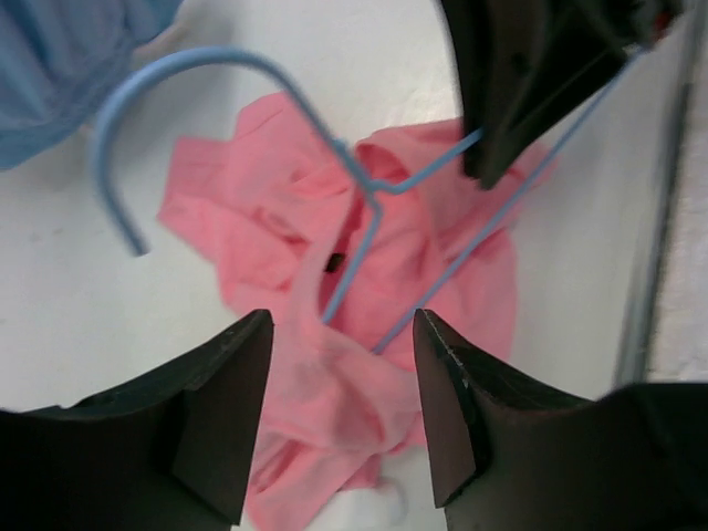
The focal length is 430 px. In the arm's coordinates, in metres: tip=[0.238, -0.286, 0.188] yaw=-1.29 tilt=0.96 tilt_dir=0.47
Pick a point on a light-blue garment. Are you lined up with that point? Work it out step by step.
Light-blue garment: at (64, 49)
Going straight down, the gripper lands at: (403, 307)
Gap right in the image: about -0.204 m
Gap up in the image: about 0.166 m
Image right, in the arm's axes = (cos(yaw), sin(yaw)) = (cos(-1.29), sin(-1.29)) = (0.277, -0.961)
Image up, in the arm's axes = (-sin(yaw), cos(yaw)) = (0.961, 0.277)
Move = gap right * image right + gap up * image up = -0.204 * (0.277, -0.961) + 0.166 * (0.961, 0.277) = (0.103, 0.242) m
New position = tip + move = (0.238, -0.286) + (0.103, 0.242) = (0.341, -0.044) m
Length of the move = sqrt(0.103^2 + 0.242^2) = 0.263 m
Lined up (within 0.02 m)? 0.263 >= 0.02, so no
